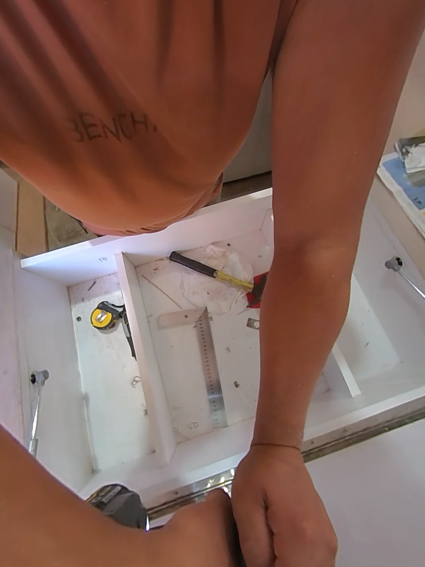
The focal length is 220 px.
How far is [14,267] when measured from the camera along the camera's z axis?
1.608 feet

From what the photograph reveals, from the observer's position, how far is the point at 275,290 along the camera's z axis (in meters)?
0.256

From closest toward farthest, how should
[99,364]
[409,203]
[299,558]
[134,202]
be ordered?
[299,558]
[134,202]
[409,203]
[99,364]

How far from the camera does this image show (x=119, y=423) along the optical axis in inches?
21.33

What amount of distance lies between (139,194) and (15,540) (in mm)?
283

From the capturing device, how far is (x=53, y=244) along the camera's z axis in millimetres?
1406

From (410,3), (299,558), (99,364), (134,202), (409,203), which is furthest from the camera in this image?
(99,364)

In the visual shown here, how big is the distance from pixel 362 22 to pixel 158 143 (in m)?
0.171

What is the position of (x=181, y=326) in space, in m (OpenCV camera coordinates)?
(-0.088, 0.120, 0.621)

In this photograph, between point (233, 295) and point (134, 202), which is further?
point (233, 295)

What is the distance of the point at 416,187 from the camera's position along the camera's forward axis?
1.707ft

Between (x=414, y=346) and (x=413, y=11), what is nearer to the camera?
(x=413, y=11)

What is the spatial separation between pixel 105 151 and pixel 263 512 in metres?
0.340

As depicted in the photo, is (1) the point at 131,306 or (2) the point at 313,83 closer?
(2) the point at 313,83

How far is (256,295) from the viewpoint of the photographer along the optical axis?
620 millimetres

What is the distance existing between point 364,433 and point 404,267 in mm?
348

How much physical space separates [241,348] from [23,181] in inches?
67.16

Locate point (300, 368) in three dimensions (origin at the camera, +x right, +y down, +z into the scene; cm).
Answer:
(9.0, 8.7, 22.7)

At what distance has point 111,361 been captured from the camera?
607 millimetres

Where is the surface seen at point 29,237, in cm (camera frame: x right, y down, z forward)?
(-113.9, -28.7, 137.7)

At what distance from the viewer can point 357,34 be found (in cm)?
13.3

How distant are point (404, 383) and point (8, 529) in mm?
727

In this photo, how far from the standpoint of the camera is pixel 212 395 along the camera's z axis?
56.3 centimetres
